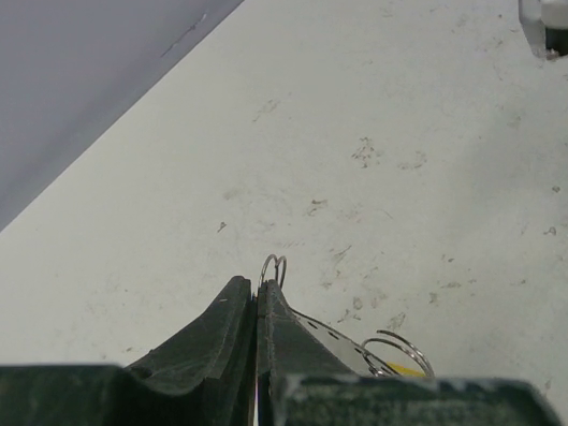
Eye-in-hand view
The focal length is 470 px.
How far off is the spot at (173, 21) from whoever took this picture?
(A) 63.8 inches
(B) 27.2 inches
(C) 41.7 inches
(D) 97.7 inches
(B)
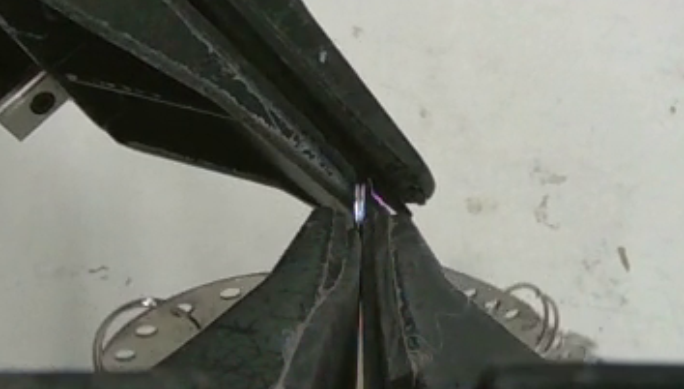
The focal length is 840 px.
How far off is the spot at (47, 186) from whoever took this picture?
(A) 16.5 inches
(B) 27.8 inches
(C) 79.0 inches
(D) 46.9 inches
(A)
